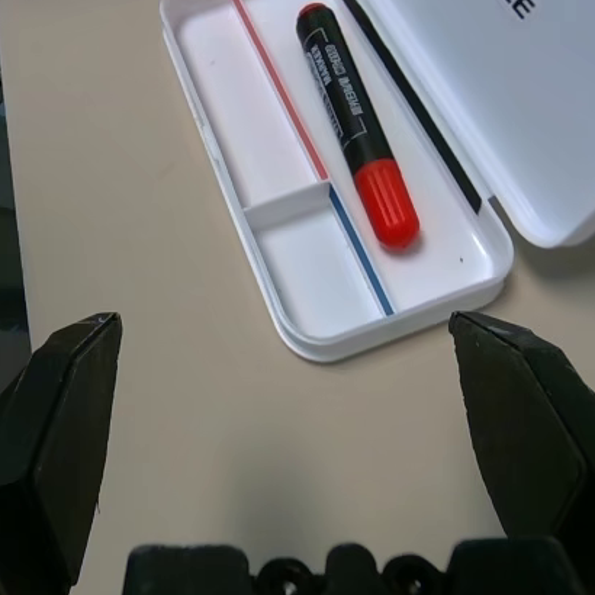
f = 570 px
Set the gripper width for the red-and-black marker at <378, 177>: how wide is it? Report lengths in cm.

1.7 cm

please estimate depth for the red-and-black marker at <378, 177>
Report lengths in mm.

216 mm

